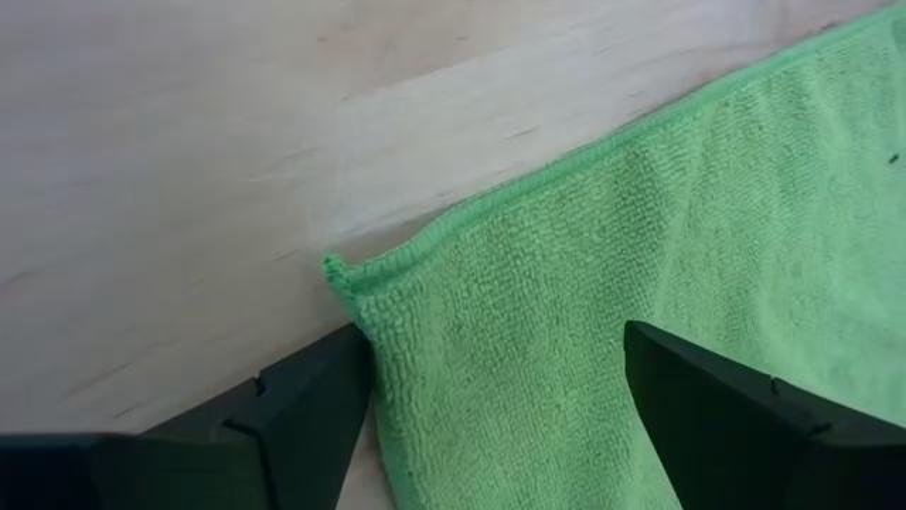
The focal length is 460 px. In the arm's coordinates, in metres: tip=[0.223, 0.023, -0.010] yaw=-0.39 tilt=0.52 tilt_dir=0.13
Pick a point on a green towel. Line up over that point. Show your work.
Green towel: pixel (712, 227)
Spot straight below the gripper: (499, 339)
Gap right in the image ≈ 0.071 m
Gap up in the image ≈ 0.026 m
Image right, in the arm's axes = (cos(yaw), sin(yaw)) = (cos(-0.39), sin(-0.39)) = (0.925, -0.380)
Image up, in the arm's axes = (-sin(yaw), cos(yaw)) = (0.380, 0.925)
Move = gap right × image right + gap up × image up = 0.071 × (0.925, -0.380) + 0.026 × (0.380, 0.925) = (0.076, -0.003) m
Goal = tip + move = (0.223, 0.023) + (0.076, -0.003) = (0.299, 0.020) m
Distance to move = √(0.076² + (-0.003)²) = 0.076 m
Already lined up (within 0.02 m)? 0.076 ≥ 0.02, so no
